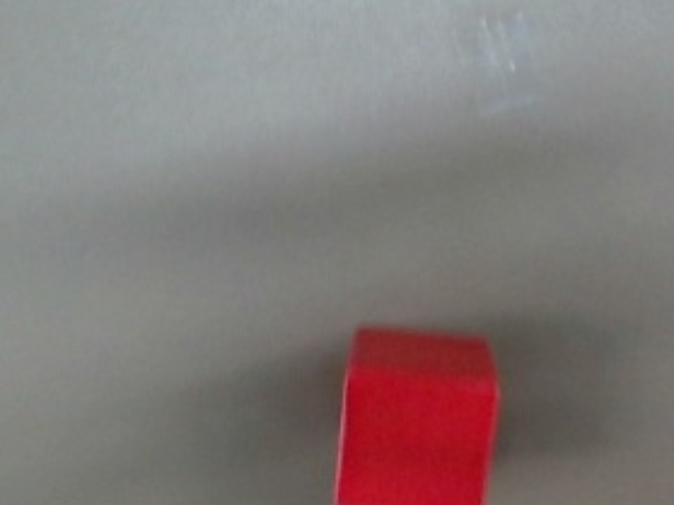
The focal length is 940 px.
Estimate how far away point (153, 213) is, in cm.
32.6
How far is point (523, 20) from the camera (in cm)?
31.5
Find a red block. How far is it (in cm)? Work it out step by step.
Position in the image: (423, 392)
Edges: (341, 418), (493, 432)
Apparent span = √((493 - 341)² + (432 - 418)²) = 153 px
Actual span ≈ 4.9 cm
Distance from the camera = focal length × actual span / apparent span = 940 × 4.9 / 153 = 30.1 cm
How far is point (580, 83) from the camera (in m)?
0.321
